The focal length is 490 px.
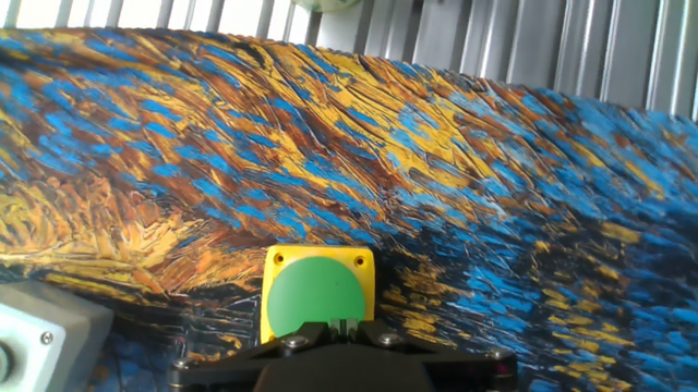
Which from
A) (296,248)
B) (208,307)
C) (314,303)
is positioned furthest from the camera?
(208,307)

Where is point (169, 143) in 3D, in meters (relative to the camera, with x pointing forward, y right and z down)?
(0.391, -0.144, -0.039)

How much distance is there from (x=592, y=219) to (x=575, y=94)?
10.3 cm

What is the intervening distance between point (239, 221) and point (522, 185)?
0.227m

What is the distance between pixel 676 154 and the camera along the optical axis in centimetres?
40.0

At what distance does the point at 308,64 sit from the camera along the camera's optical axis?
397mm

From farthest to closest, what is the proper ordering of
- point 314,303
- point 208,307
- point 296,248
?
point 208,307 → point 296,248 → point 314,303

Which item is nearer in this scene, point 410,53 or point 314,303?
point 314,303

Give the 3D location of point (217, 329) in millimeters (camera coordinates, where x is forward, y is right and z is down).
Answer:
(380, -103, 106)

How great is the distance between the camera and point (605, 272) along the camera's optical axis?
39.0cm

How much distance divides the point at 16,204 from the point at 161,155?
4.61 inches

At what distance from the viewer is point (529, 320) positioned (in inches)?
15.18

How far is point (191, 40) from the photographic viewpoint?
386 millimetres

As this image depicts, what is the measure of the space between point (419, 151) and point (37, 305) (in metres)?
0.293

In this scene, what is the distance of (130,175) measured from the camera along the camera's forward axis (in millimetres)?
388

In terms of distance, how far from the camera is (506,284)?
0.388 m

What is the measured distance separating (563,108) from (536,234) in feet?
0.347

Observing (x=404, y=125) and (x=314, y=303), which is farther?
(x=404, y=125)

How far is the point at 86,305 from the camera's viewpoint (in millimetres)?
367

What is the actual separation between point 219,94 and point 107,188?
0.115 m

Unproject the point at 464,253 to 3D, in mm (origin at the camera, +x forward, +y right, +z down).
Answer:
(390, 89, 49)

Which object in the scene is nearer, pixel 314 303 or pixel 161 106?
pixel 314 303

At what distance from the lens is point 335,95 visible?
1.303 ft
